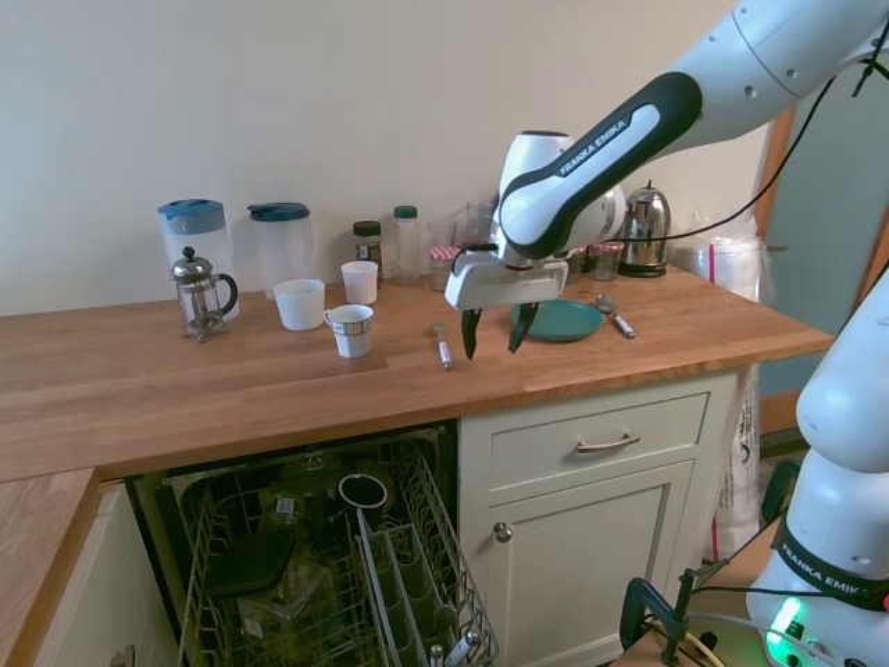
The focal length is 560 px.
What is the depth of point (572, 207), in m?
0.602
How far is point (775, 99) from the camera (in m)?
0.511
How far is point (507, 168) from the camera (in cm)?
74.3
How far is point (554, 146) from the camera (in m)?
0.707
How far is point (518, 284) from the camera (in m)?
0.831
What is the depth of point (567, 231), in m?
0.630
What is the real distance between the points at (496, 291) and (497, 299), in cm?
1.5
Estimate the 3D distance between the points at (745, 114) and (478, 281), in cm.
38.2
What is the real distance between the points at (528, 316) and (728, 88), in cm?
44.2
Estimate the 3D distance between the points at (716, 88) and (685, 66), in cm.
3.8
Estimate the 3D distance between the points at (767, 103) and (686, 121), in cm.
7.3
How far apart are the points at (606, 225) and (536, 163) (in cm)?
12.2
